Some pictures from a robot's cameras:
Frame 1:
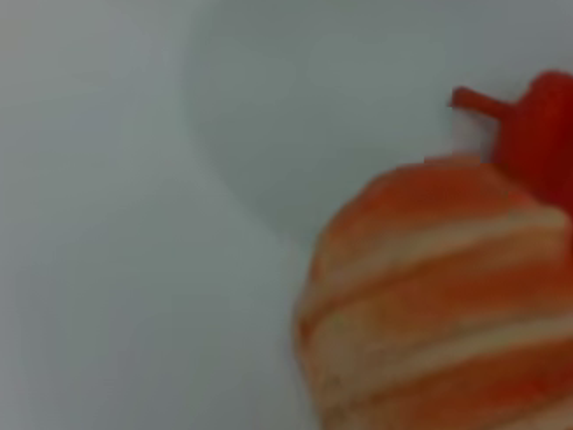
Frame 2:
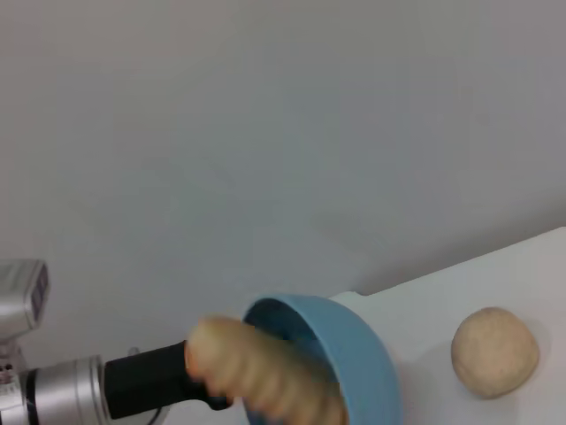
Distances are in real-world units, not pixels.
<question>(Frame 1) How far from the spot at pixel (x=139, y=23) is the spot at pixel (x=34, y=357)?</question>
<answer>10.2 cm</answer>
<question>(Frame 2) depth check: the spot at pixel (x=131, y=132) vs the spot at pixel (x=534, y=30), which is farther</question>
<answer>the spot at pixel (x=131, y=132)</answer>
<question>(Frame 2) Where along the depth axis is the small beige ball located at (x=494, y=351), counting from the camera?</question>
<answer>36.0 cm</answer>
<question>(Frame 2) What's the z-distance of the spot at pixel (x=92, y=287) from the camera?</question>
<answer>87.9 cm</answer>
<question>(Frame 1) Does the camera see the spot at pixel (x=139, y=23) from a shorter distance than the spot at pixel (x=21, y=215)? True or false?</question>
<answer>false</answer>
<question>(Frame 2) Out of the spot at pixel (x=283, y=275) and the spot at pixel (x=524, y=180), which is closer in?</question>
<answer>the spot at pixel (x=524, y=180)</answer>
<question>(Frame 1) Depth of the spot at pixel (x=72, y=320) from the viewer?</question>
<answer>21.4 cm</answer>
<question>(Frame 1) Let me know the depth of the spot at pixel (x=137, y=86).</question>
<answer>26.0 cm</answer>
